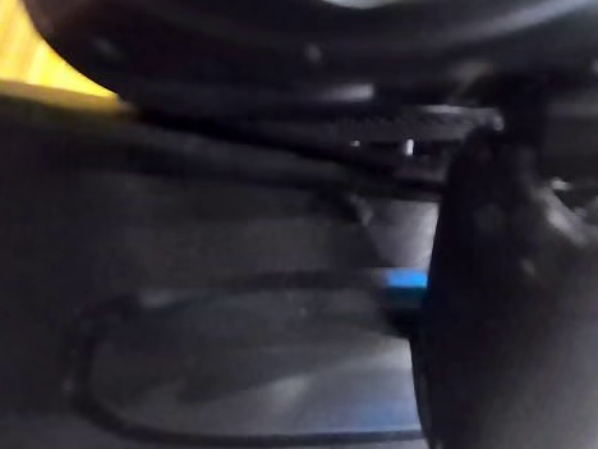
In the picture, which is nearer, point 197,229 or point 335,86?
point 335,86

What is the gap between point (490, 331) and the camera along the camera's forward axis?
0.186 ft

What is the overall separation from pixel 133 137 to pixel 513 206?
2.62 inches

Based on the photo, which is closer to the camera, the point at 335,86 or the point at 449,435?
the point at 335,86

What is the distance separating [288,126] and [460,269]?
1.58 inches

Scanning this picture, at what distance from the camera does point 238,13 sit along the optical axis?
4.8cm

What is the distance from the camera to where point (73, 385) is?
0.283 feet

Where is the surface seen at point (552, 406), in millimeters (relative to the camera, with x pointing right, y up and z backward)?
(41, -30, -57)

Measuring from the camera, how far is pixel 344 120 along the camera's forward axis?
0.066m

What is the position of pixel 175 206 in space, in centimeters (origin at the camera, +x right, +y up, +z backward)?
(-2.5, 0.3, -8.1)

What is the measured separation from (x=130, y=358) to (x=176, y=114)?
5.3 cm

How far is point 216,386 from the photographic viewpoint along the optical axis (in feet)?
0.298

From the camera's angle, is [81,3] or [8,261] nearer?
[81,3]

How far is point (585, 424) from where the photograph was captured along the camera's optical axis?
5.7 cm

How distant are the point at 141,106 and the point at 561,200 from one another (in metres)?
0.068

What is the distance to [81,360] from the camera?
8.6cm

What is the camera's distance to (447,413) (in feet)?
0.235

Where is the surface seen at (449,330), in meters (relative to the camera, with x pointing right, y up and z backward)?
(0.026, -0.019, -0.064)

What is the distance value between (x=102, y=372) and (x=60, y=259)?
0.085 ft

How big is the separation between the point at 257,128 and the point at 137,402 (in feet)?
0.213

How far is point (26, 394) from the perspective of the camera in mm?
84
